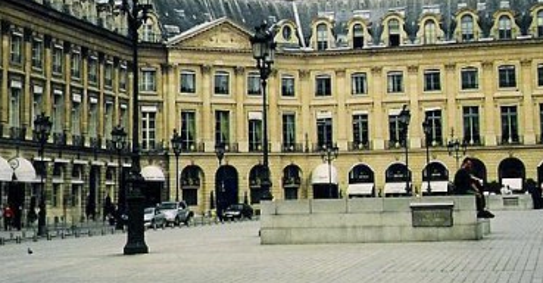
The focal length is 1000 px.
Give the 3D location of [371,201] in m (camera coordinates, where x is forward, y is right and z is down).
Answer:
(25.30, 2.53, 1.51)

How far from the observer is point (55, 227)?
5572 cm

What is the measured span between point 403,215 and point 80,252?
344 inches

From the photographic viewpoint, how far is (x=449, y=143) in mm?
78737

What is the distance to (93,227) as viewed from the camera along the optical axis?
2175 inches

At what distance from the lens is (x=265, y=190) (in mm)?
30463

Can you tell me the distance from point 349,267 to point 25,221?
1737 inches

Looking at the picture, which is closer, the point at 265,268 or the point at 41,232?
the point at 265,268

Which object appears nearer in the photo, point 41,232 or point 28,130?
point 41,232

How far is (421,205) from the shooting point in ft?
80.8

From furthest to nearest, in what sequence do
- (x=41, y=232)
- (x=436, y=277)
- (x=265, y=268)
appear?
(x=41, y=232) > (x=265, y=268) > (x=436, y=277)

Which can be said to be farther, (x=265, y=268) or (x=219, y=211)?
(x=219, y=211)

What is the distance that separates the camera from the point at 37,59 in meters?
62.8

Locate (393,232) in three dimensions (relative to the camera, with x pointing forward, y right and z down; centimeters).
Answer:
(2472, 302, 223)

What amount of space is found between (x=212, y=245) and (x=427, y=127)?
33.0 meters

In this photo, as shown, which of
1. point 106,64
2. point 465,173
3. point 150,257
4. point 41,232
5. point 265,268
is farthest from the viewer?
point 106,64

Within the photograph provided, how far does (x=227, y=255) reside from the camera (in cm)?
2212

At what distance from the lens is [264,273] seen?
16.8 m

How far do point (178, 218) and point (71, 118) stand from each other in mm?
13195

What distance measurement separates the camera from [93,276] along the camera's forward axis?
17599 millimetres

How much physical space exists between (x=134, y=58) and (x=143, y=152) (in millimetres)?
54713

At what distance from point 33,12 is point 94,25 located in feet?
30.1

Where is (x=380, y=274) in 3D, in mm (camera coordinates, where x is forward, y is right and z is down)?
(15770, 1715, 2095)
